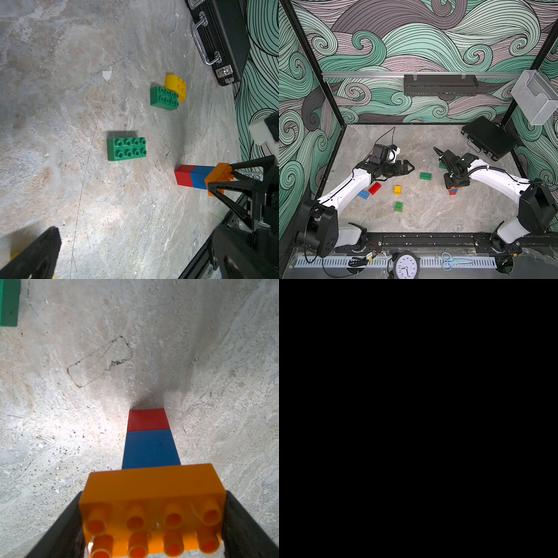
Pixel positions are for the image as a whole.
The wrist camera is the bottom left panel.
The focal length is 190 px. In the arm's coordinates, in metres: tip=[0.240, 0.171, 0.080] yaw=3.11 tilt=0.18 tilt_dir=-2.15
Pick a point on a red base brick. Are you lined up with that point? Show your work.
Red base brick: at (148, 418)
Going straight down, the gripper lands at: (152, 502)
Offset right in the picture ≈ 0.003 m
Offset up in the picture ≈ 0.013 m
Picture right, in the arm's axes = (cos(yaw), sin(yaw)) = (cos(3.11), sin(3.11)) = (-1.000, 0.032)
Picture up, in the arm's axes = (-sin(yaw), cos(yaw)) = (-0.032, -1.000)
Move = offset right × picture right + offset up × picture up = 0.003 × (-1.000, 0.032) + 0.013 × (-0.032, -1.000) = (-0.003, -0.013) m
Target = tip + move = (0.240, 0.171) + (-0.003, -0.013) = (0.237, 0.158) m
Length of the move = √((-0.003)² + (-0.013)²) = 0.013 m
Lined up (within 0.02 m)? 0.013 < 0.02, so yes
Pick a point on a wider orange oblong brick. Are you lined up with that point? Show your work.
Wider orange oblong brick: at (154, 484)
Going straight down, the gripper lands at: (152, 502)
Offset right in the picture ≈ 0.001 m
Offset up in the picture ≈ 0.015 m
Picture right, in the arm's axes = (cos(yaw), sin(yaw)) = (cos(3.11), sin(3.11)) = (-1.000, 0.032)
Picture up, in the arm's axes = (-sin(yaw), cos(yaw)) = (-0.032, -1.000)
Move = offset right × picture right + offset up × picture up = 0.001 × (-1.000, 0.032) + 0.015 × (-0.032, -1.000) = (-0.001, -0.015) m
Target = tip + move = (0.240, 0.171) + (-0.001, -0.015) = (0.239, 0.156) m
Length of the move = √((-0.001)² + (-0.015)²) = 0.015 m
Lined up (within 0.02 m)? 0.015 < 0.02, so yes
